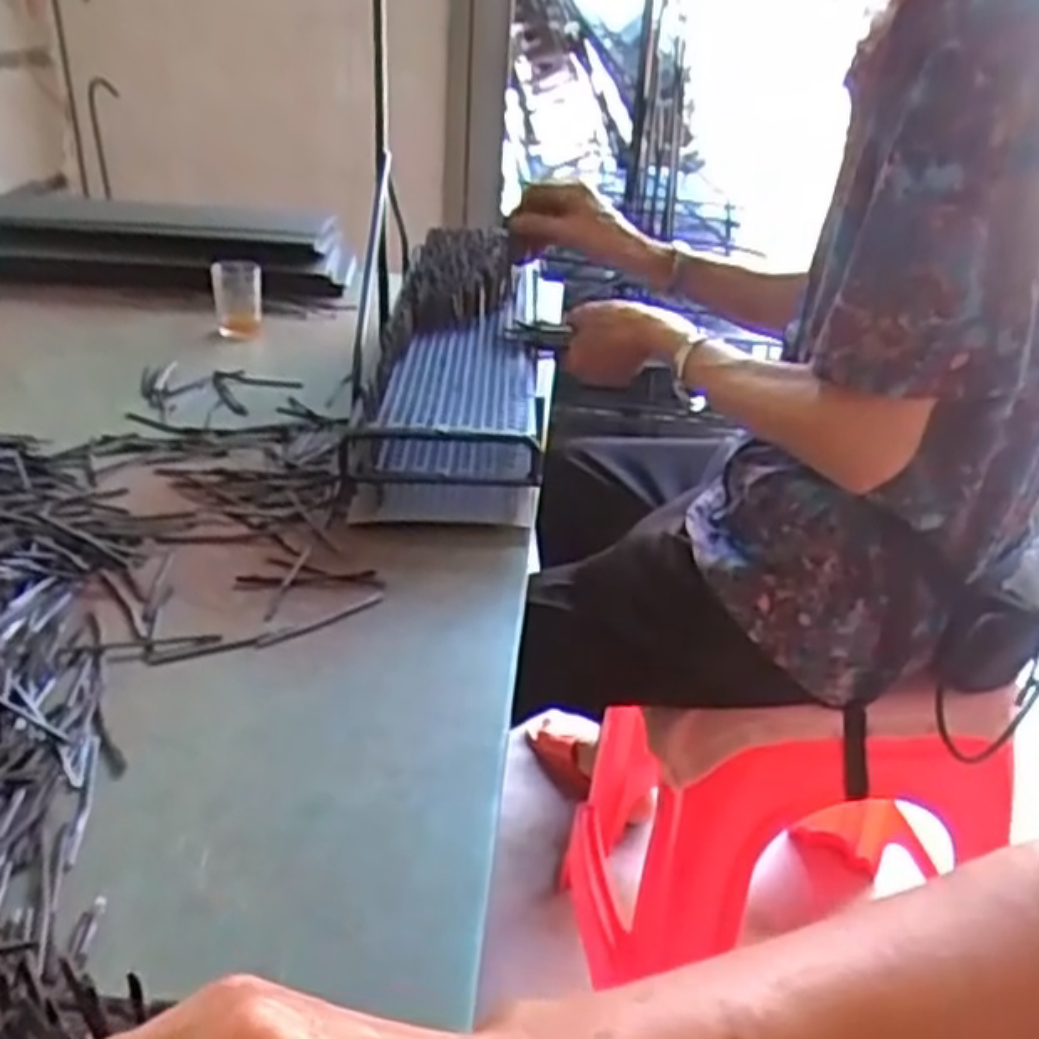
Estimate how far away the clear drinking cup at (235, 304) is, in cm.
125.4
